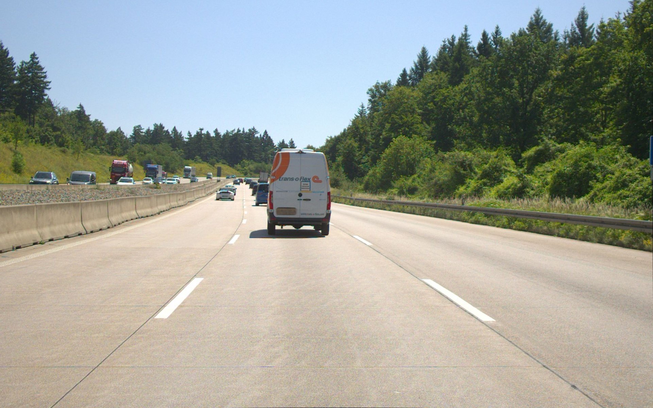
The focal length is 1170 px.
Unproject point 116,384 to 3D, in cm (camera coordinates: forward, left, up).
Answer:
(905, 161, -142)

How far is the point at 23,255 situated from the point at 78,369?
15.4 meters

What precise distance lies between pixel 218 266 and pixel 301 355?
11618 millimetres

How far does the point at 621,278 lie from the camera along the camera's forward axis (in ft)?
65.6

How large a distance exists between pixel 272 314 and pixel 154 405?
5882 mm

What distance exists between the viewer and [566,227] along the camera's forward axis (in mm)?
40227

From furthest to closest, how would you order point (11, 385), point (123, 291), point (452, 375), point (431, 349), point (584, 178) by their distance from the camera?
point (584, 178) > point (123, 291) > point (431, 349) > point (452, 375) > point (11, 385)

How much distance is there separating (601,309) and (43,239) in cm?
1818

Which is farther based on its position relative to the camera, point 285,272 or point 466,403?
point 285,272

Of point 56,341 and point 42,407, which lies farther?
point 56,341

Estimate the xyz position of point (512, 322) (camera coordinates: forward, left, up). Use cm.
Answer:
(1339, -216, -140)

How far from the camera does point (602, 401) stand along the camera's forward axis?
833cm

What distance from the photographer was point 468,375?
958cm

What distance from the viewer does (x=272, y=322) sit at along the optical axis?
13.3 metres

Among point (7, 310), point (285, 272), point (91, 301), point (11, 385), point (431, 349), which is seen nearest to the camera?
point (11, 385)

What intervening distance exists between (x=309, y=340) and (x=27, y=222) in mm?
18227

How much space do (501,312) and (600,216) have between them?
26.2 m

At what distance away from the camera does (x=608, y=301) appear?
16087 millimetres

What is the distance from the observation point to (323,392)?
8.70 meters

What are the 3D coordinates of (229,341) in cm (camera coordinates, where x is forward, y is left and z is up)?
(1153, 94, -140)

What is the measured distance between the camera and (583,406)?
8.24m

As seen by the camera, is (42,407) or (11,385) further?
(11,385)

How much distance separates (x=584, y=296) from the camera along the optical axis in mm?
16609
